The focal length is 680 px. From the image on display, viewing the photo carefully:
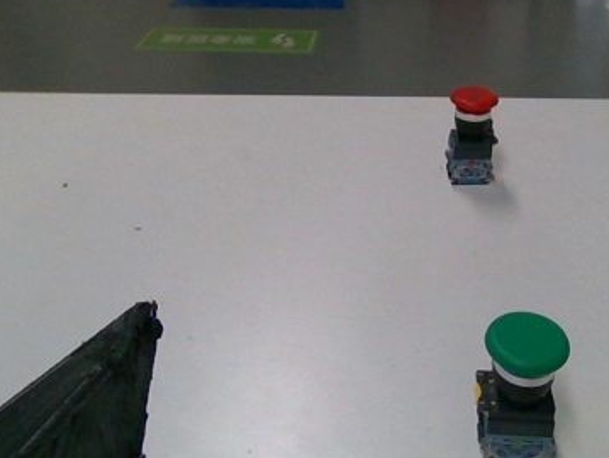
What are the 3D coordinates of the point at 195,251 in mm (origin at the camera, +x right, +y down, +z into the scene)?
(-77, 16, 496)

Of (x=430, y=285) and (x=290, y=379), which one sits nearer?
(x=290, y=379)

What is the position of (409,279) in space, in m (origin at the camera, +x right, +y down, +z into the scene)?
(0.071, 0.034, 0.456)

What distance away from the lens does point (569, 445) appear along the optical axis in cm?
33.9

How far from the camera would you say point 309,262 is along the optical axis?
18.83 inches

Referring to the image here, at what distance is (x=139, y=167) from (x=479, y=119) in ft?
0.960

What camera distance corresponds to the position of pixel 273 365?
0.401 m

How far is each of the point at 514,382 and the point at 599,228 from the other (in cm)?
24.5

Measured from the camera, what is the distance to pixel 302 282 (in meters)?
0.460

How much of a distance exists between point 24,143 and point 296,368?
0.392 metres

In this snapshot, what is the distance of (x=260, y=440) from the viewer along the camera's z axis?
1.176ft

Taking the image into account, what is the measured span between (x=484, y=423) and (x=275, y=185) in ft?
0.962

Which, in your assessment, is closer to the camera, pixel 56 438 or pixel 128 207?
pixel 56 438

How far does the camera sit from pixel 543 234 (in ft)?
1.601

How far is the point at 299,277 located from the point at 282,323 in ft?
0.147

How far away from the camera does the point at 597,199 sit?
0.521 metres

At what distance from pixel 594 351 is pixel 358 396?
0.142 m

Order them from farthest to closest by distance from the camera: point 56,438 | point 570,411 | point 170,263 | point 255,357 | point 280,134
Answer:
point 280,134
point 170,263
point 255,357
point 570,411
point 56,438

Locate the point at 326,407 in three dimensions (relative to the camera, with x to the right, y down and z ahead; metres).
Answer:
(0.013, 0.096, 0.372)

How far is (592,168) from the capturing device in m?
0.557

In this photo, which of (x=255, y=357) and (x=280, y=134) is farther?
(x=280, y=134)

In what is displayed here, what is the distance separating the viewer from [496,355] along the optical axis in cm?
29.5

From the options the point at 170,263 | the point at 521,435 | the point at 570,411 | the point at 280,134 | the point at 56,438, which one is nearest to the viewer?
the point at 56,438
